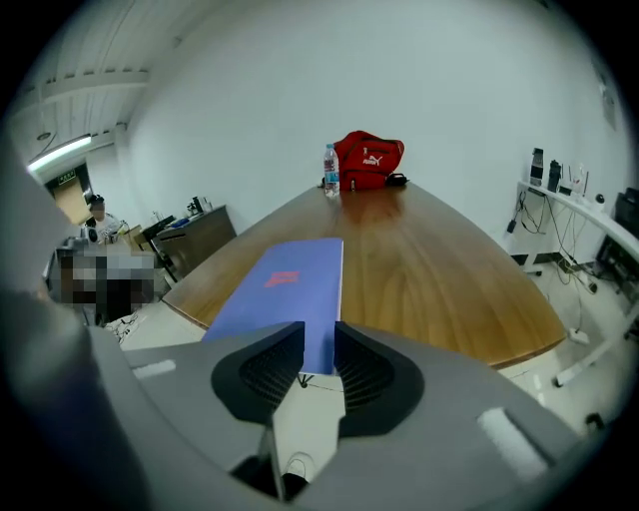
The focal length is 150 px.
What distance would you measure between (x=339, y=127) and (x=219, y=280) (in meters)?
0.970

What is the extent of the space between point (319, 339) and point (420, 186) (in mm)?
1034

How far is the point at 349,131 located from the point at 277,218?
706 millimetres

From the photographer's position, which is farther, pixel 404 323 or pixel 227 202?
pixel 227 202

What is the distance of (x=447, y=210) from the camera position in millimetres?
308

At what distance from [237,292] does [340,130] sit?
975 mm

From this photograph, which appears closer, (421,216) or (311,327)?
(311,327)

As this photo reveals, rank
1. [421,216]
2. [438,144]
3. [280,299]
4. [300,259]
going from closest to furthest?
[280,299], [300,259], [421,216], [438,144]

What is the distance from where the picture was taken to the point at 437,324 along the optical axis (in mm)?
106

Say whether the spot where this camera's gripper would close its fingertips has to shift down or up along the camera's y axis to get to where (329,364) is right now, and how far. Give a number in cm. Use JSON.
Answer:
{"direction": "down", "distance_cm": 4.0}

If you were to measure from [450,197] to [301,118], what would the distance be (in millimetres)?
1060

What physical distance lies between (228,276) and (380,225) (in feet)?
1.010

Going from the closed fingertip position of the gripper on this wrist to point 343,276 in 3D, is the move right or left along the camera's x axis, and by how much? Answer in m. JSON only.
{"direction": "right", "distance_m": 0.037}

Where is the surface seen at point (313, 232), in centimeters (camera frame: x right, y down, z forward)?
(-1.6, -4.6, 33.1)

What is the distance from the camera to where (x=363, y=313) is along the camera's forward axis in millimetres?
137

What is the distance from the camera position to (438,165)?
68.5 cm

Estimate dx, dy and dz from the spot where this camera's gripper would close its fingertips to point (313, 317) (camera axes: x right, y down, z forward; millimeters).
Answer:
(0, 10, 32)

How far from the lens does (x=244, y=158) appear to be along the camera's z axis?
962 mm

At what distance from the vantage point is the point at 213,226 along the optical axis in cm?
116.5

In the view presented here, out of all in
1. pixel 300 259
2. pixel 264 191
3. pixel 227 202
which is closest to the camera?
pixel 300 259

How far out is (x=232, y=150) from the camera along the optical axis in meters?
0.941

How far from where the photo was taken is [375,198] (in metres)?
0.489

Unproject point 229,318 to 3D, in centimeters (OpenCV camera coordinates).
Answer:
(-10.3, 7.5, 14.9)

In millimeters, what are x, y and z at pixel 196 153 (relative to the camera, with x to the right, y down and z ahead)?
(-1138, -916, 1002)

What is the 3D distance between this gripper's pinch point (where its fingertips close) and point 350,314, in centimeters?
5.0

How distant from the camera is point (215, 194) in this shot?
3.962 feet

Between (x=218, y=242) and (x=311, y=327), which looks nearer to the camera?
(x=311, y=327)
